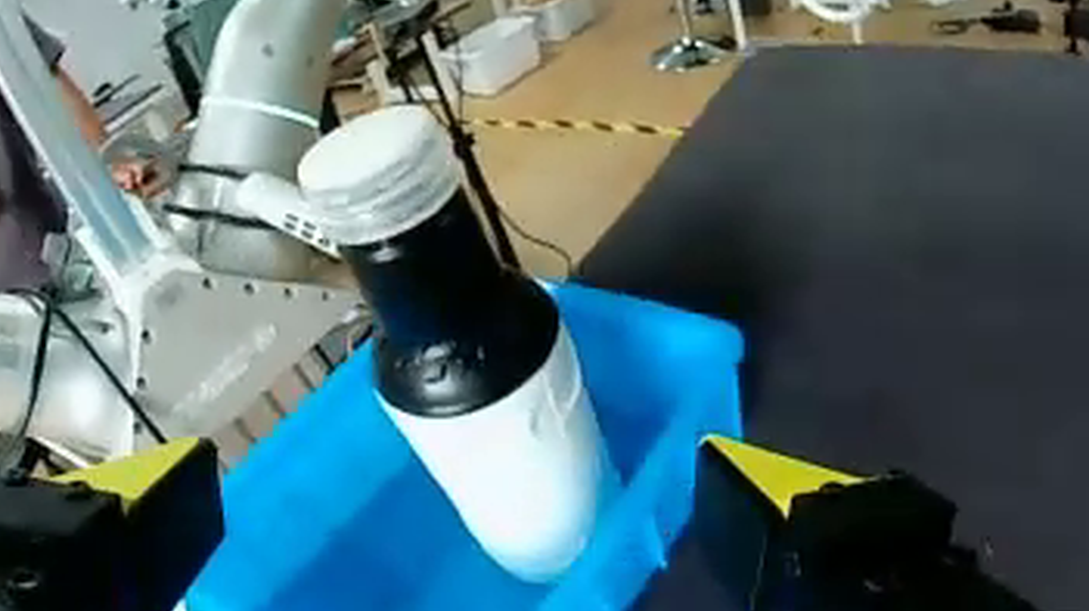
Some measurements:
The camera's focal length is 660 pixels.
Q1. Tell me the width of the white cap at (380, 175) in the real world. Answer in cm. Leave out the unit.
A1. 3.9

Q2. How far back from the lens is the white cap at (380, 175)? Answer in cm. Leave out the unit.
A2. 16.5

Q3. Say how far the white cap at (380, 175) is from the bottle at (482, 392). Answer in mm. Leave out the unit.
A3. 72

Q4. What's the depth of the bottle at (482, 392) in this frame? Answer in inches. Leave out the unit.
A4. 7.5

